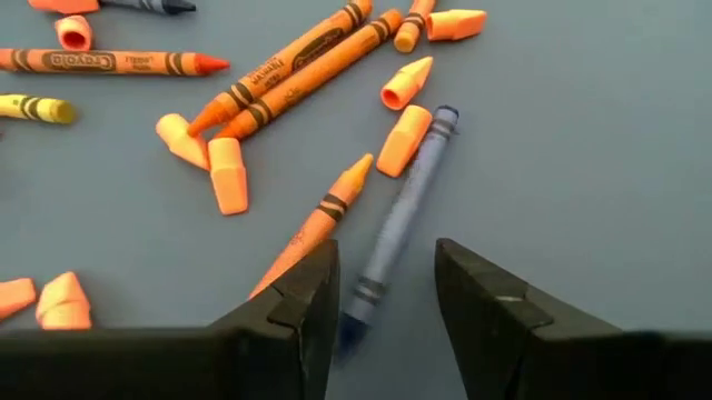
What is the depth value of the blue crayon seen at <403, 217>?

I'd estimate 0.116 metres.

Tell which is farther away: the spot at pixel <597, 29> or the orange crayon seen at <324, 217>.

I'd go with the spot at pixel <597, 29>.

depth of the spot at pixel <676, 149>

The depth is 0.128 metres.

